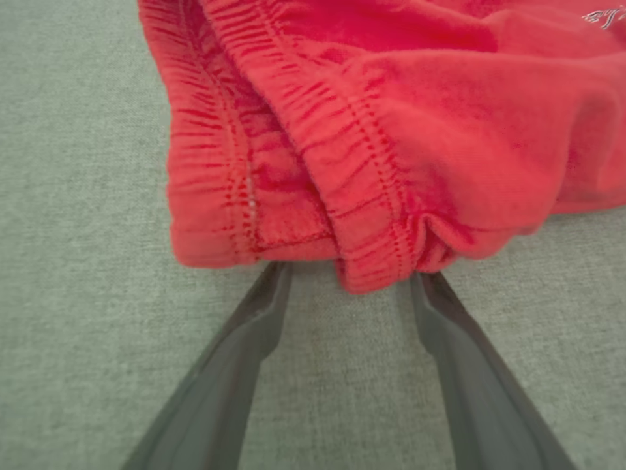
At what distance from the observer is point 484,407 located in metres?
0.059

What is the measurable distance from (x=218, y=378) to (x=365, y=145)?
2.36 inches

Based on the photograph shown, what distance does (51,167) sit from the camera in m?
0.122

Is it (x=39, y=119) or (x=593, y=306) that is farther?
(x=39, y=119)

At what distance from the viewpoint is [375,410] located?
8.7 cm

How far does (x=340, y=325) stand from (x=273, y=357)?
21 millimetres

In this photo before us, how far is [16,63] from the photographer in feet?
0.496

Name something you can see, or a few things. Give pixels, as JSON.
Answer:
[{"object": "stretchy gathered waistband", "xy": [360, 195]}]

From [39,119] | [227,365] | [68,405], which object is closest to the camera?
[227,365]

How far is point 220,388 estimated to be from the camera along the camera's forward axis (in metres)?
0.067

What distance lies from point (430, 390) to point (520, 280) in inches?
1.84

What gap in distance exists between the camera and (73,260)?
0.350ft

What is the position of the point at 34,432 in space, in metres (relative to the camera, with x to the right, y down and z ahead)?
(-0.074, 0.053, 0.089)

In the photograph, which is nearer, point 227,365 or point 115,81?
point 227,365

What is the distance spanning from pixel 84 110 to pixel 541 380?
0.629 feet

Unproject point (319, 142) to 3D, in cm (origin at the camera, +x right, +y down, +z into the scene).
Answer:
(0.2, -2.2, 7.4)

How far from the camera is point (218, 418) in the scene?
63 mm

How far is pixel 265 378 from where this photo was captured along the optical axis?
0.091m
